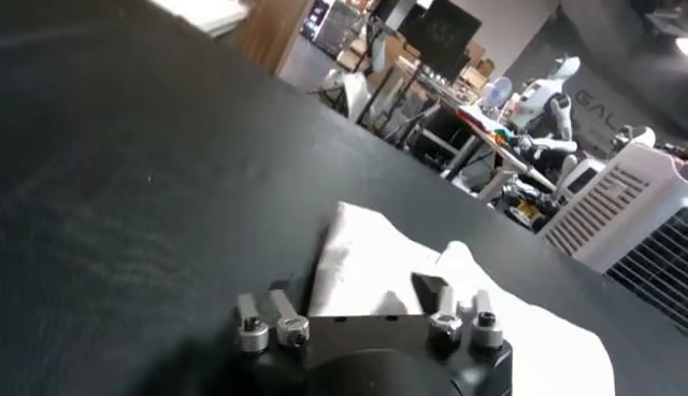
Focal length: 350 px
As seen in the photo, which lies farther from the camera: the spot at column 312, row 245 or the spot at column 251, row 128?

The spot at column 251, row 128 is the more distant one.

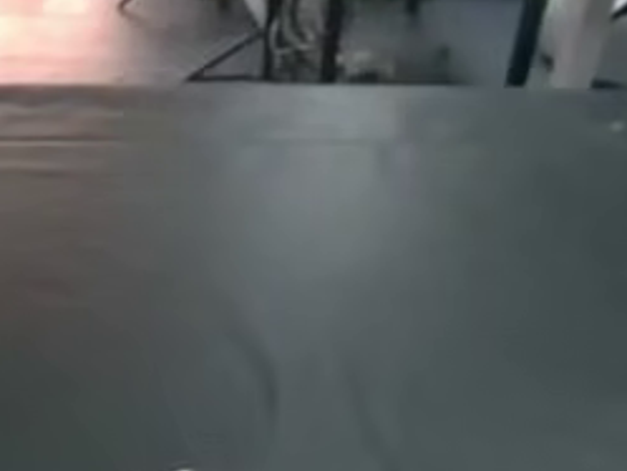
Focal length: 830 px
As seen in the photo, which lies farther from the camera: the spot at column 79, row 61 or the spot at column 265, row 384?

The spot at column 79, row 61 is the more distant one.

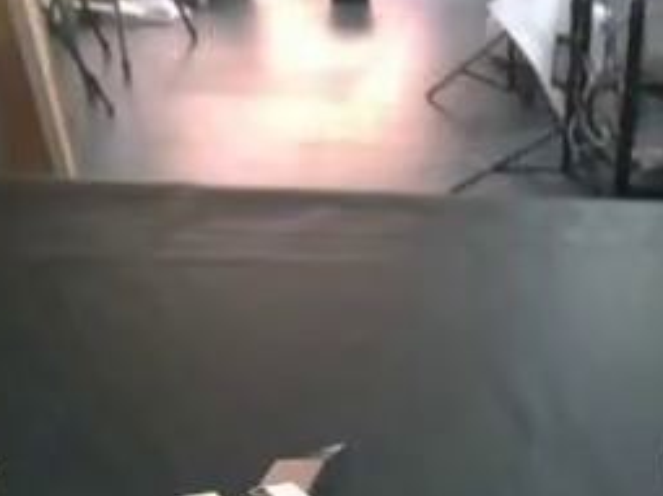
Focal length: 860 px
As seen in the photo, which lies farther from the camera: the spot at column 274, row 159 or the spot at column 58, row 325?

The spot at column 274, row 159 is the more distant one.

